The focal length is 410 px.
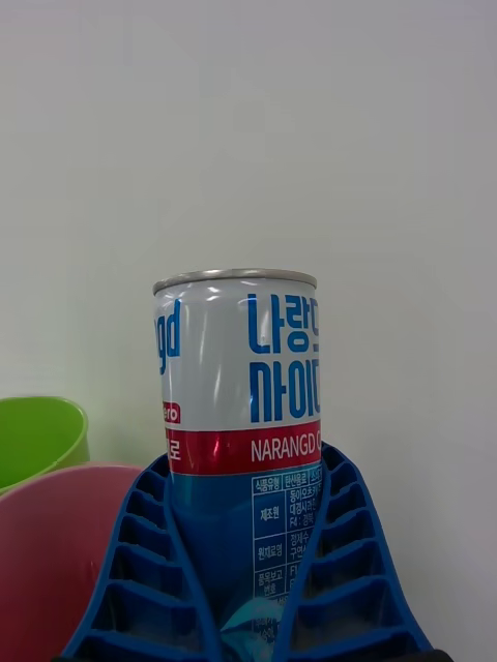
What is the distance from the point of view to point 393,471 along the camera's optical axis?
14.55 inches

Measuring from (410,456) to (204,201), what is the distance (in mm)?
300

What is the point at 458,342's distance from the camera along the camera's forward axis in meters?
0.332

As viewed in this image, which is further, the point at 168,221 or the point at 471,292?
the point at 168,221

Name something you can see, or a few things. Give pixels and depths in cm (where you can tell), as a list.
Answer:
- pink bin [62, 538]: 34.8 cm
- can [241, 414]
- green bin [35, 434]: 46.8 cm

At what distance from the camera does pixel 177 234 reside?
1.303 ft

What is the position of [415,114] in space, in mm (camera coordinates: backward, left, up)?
(-314, -134, 172)

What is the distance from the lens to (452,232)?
0.319m

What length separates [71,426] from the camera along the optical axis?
44.4 centimetres

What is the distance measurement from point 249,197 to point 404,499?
31.1 cm

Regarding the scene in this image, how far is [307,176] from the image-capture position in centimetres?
34.7

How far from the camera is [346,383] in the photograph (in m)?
0.371

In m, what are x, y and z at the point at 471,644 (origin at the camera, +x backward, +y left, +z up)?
(-0.378, -0.213, -0.291)

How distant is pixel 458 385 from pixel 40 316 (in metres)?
0.476

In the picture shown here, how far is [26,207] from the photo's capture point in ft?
1.604

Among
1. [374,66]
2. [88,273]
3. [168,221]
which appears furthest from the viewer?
[88,273]

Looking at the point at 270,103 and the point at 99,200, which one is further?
the point at 99,200

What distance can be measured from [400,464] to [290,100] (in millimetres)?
333
